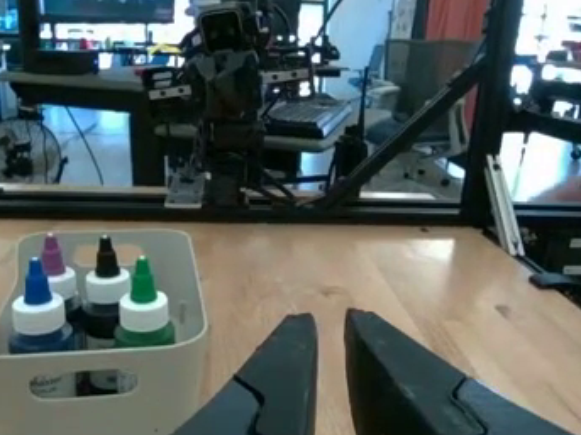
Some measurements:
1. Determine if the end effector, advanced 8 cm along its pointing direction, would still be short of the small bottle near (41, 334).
Yes.
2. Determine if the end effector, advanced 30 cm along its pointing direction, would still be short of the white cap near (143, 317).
No.
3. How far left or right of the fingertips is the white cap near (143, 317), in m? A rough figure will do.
Left 0.08 m.
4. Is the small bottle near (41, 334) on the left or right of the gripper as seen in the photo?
Left.
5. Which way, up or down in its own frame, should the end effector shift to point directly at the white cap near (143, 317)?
Down.
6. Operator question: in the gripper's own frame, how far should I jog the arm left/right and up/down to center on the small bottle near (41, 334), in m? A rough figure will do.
Left 0.14 m; down 0.10 m.
